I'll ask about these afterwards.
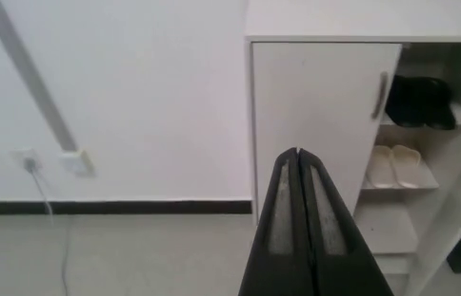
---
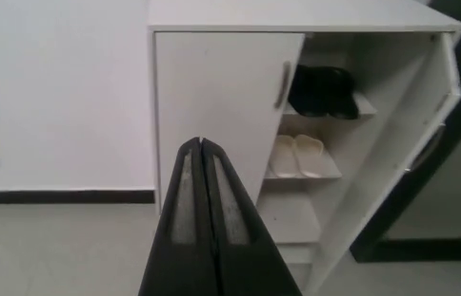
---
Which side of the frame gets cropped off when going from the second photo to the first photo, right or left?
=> right
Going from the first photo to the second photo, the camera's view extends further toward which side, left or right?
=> right
